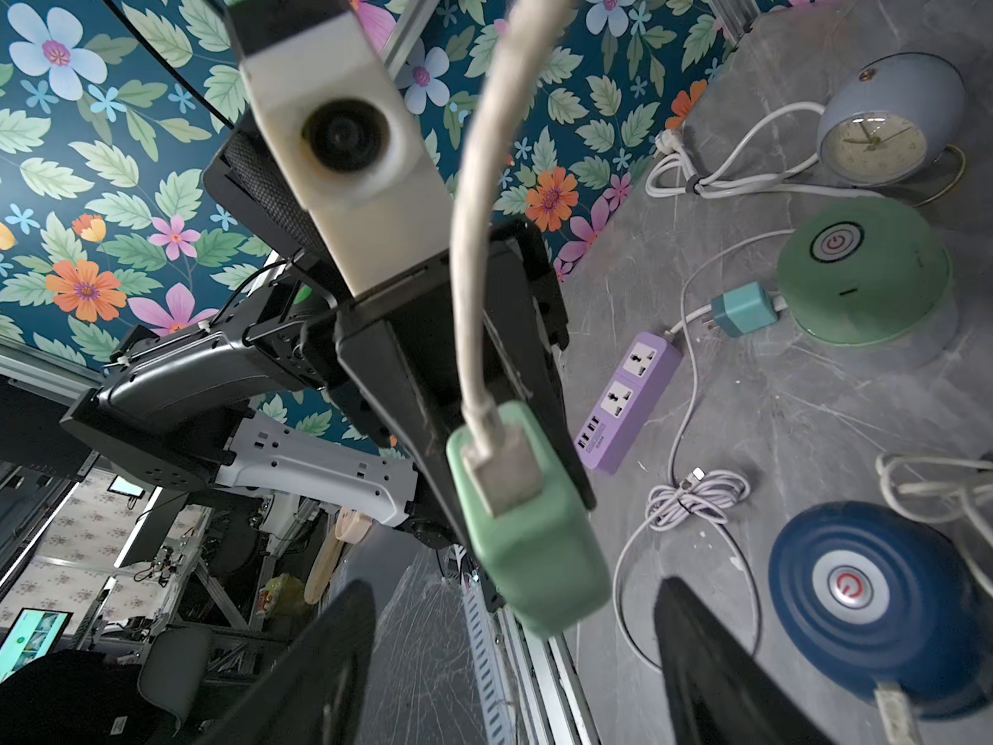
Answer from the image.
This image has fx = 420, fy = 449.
What left-right shift would put the TCP in line with the green plug adapter at pixel (x=539, y=552)? 0.3 in right
State the lateral offset of the purple power strip at pixel (x=650, y=363) with respect to the gripper tips. 6.4 in right
Where do I need to move, side to side and up and down, to be pointing at the green grinder at pixel (x=865, y=270)? 8.7 in right / 0.8 in up
What forward advance puts the fingertips level with the green grinder at pixel (x=865, y=270)? 7.5 in
Could you estimate how far the purple power strip at pixel (x=650, y=363) is from the camera? 18.3 in
